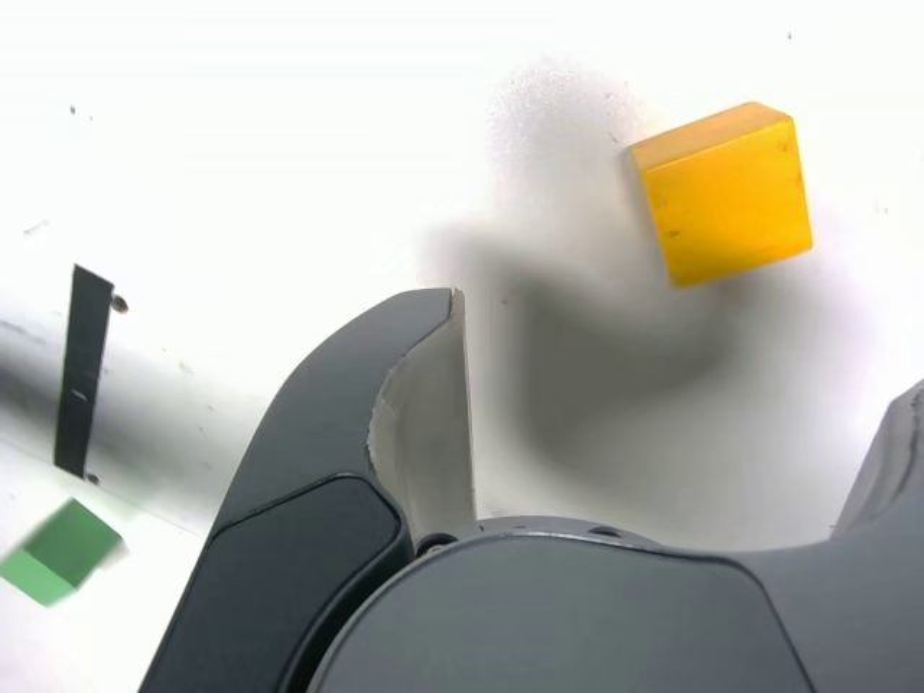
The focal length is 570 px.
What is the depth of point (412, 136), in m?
0.206
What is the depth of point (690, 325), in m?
0.224
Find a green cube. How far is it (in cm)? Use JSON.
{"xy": [57, 547], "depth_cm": 33.1}
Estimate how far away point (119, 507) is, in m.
0.348
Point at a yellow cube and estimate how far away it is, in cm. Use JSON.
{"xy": [722, 191], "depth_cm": 16.0}
